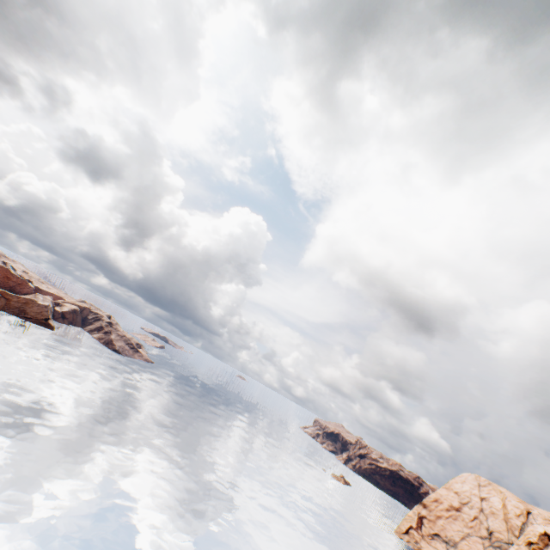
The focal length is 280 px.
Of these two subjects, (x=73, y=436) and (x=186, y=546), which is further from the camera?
(x=73, y=436)

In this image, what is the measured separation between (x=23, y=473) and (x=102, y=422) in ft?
77.8

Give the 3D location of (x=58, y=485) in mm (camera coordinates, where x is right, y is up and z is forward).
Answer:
(-27606, -26838, 35125)

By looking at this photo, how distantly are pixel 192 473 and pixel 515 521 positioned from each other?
304 ft

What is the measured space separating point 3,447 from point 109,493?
49.6 ft

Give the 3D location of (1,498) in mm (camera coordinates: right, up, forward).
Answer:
(-29191, -23875, 29328)

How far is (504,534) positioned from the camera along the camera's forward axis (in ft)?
257

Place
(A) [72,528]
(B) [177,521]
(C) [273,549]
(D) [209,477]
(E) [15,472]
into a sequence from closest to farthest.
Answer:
(A) [72,528], (E) [15,472], (B) [177,521], (C) [273,549], (D) [209,477]

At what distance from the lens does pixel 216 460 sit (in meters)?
68.2

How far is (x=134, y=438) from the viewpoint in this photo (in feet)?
187

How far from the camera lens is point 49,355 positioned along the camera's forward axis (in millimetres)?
76938

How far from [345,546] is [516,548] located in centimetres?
4547

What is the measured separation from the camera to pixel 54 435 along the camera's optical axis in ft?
145

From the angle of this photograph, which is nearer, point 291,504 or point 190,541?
point 190,541

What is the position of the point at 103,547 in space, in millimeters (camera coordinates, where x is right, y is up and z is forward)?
(-18781, -29890, 30125)

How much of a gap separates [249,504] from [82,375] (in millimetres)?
54612

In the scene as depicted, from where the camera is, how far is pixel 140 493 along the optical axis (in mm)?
41656

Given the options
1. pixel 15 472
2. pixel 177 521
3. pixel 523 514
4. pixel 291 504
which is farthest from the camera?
pixel 523 514

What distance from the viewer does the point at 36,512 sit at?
2994cm

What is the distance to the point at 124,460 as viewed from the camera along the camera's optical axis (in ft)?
157

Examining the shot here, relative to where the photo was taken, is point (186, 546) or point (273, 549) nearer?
point (186, 546)

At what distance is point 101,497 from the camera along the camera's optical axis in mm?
36969

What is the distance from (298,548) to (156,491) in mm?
28204
